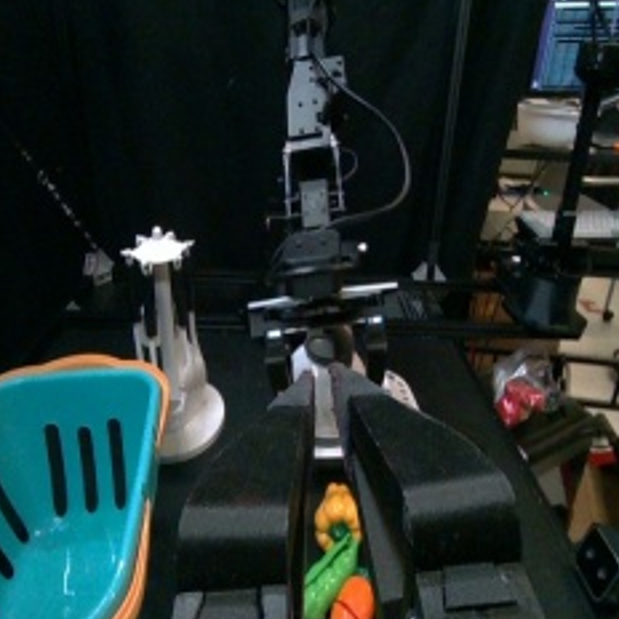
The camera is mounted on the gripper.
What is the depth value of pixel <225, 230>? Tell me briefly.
It's 1.016 metres away.

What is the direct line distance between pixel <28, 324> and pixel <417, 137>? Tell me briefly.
0.851 metres

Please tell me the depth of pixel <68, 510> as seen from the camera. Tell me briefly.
Looks like 0.462 metres.

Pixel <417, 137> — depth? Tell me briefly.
The camera is 0.965 metres from pixel <417, 137>.

